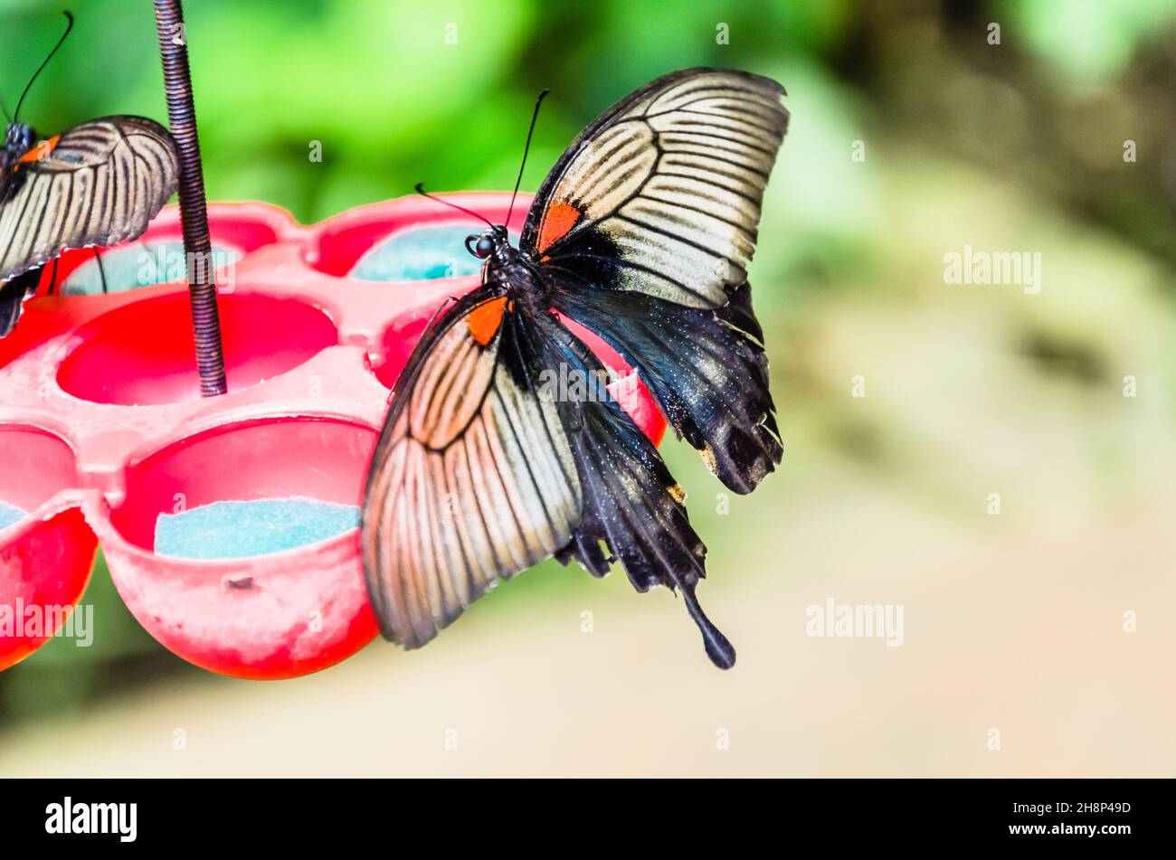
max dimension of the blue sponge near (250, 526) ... 36 millimeters.
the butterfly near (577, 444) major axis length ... 123 millimeters.
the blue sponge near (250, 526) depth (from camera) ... 319 millimeters.
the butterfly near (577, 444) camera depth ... 314 millimeters.
